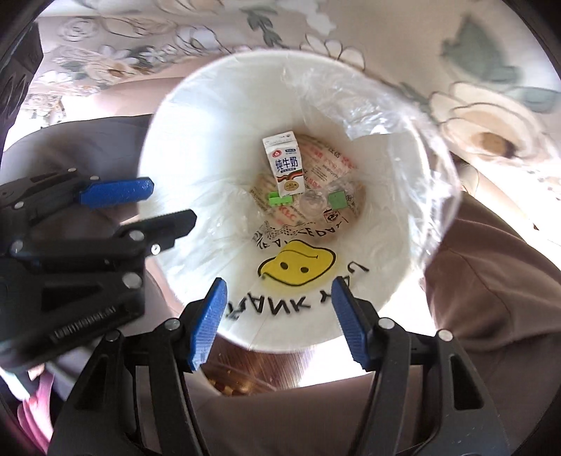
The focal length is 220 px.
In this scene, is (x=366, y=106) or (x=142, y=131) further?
(x=142, y=131)

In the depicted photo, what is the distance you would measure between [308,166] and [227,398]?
386 millimetres

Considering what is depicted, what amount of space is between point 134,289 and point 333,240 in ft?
0.955

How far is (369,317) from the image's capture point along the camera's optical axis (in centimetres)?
7.9

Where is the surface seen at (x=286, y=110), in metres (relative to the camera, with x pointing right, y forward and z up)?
(0.009, 0.219, 0.136)

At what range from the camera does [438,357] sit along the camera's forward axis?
49 millimetres

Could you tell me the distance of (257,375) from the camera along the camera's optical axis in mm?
245

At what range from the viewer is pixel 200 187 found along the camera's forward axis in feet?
0.816

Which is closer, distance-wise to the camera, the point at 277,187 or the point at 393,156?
the point at 393,156

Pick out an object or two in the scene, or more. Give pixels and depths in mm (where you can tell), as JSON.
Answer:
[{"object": "clear plastic cup", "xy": [311, 203]}, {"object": "white milk carton", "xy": [286, 168], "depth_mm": 333}, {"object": "floral cloth", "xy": [473, 52]}]

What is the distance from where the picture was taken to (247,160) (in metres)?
0.319

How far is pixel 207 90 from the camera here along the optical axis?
155mm

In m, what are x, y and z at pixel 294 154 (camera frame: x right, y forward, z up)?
(0.024, 0.306, 0.112)

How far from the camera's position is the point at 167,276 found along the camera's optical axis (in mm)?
187

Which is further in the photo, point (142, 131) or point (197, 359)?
point (142, 131)

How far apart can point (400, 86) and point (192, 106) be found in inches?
6.91

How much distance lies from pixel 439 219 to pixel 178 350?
0.470 ft

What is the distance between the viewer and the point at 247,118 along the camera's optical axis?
0.235m
